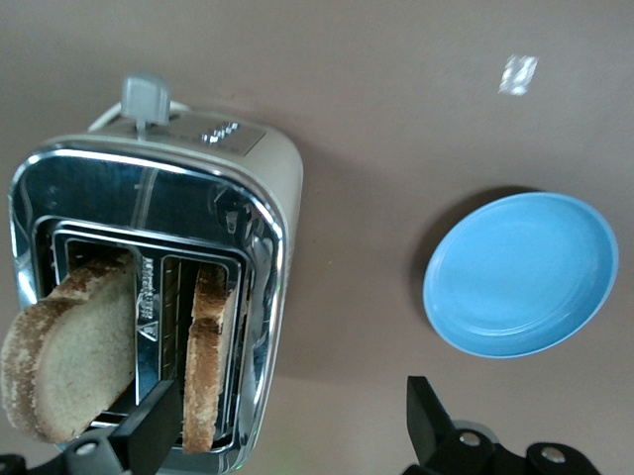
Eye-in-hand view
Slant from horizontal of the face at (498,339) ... 21 degrees
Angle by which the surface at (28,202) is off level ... 7 degrees
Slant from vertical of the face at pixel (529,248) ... 87 degrees
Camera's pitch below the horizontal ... 66 degrees
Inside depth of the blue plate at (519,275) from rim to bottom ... 0.017 m
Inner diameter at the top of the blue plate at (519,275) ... 0.189 m
